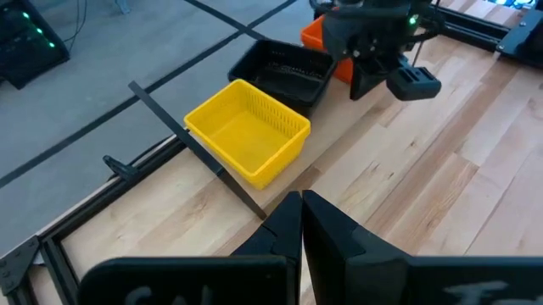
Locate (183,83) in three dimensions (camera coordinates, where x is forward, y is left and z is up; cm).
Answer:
(194.0, 64.1, 51.1)

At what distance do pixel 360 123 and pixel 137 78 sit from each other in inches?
77.87

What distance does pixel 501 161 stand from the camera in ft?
1.449

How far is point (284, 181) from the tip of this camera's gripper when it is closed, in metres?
0.346

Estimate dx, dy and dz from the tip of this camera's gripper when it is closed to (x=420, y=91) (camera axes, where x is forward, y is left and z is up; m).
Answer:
(0.189, -0.150, 0.090)

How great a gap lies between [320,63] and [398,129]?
7.28 inches

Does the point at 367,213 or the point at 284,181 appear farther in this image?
the point at 284,181

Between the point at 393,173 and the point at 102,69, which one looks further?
the point at 102,69

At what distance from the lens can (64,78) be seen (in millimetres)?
2120

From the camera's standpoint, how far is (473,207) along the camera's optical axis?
40.4 centimetres

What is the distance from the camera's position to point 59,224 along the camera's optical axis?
0.437 meters

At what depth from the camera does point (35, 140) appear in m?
1.774

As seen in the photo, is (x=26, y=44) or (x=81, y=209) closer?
(x=81, y=209)

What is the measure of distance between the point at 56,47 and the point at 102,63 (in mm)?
387

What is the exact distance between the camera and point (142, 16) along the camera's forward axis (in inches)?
100.20

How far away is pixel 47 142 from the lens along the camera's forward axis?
5.752 feet

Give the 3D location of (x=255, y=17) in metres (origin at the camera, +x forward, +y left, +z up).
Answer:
(2.360, 0.159, 1.194)

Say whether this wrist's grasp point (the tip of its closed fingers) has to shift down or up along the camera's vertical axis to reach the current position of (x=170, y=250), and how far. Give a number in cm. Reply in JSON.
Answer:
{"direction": "down", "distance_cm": 12.4}

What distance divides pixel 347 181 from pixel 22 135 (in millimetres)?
2263

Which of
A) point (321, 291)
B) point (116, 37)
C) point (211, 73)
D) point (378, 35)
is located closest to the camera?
point (321, 291)

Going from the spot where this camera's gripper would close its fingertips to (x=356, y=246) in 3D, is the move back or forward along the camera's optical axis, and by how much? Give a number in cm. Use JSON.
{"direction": "back", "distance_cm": 4.7}

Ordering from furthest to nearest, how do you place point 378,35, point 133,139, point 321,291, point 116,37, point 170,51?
1. point 116,37
2. point 170,51
3. point 133,139
4. point 378,35
5. point 321,291

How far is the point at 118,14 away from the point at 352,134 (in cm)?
296.5

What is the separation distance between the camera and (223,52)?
2108mm

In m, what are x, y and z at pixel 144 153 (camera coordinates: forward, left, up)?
(0.508, 0.241, 0.003)

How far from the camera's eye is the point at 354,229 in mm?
72

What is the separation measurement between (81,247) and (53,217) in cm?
134.5
